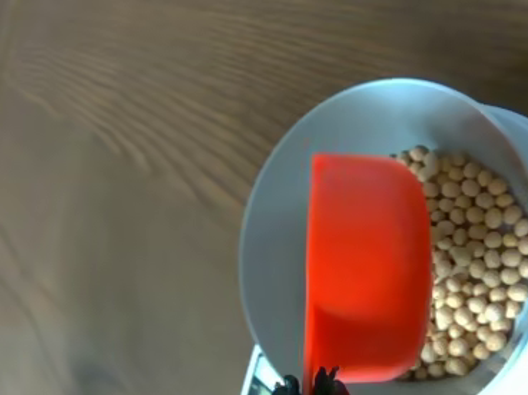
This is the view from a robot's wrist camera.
Question: Estimate the true distance between the bowl at (391,115) and the orange scoop at (368,223). In cm, please. No need to be exact. Spell it out.
Answer: eight centimetres

Question: Sanity check: how long is the orange scoop really, in cm? No need to be exact. Spell it out.
Answer: five centimetres

Question: How far should the jaws open to grab the orange scoop, in cm? No need to be exact. Spell it out.
Answer: three centimetres

